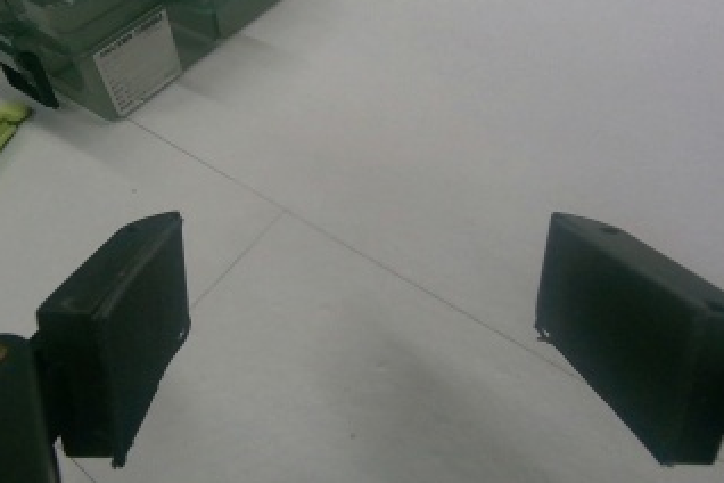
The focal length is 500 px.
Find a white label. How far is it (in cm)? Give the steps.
Location: (137, 62)
Opposite edges: (105, 87), (172, 40)
Size in pixels = sqrt((172 - 105)^2 + (87 - 40)^2) = 82 px
True size ≈ 3.3 cm
Depth = focal length * true size / size in pixels = 500 * 3.3 / 82 = 20.1 cm
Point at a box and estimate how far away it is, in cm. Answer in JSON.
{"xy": [94, 19], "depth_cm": 16.7}
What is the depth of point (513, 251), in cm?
15.7
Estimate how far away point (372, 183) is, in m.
0.176
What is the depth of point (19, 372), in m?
0.060
